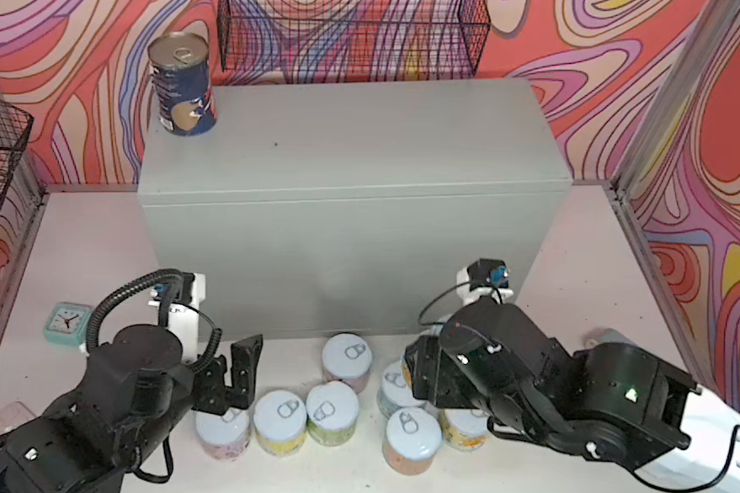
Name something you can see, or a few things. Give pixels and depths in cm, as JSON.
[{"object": "dark blue tin can", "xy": [179, 60], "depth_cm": 73.4}]
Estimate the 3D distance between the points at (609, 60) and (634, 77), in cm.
7.1
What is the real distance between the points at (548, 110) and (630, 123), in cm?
16.9
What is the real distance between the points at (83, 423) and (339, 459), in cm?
47.6
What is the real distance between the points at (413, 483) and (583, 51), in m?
0.77
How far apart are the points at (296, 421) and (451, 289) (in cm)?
40.0
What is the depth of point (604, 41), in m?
1.05
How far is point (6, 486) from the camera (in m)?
0.46
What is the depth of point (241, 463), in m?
0.88
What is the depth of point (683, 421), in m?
0.44
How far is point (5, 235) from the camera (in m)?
1.17
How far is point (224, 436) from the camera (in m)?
0.86
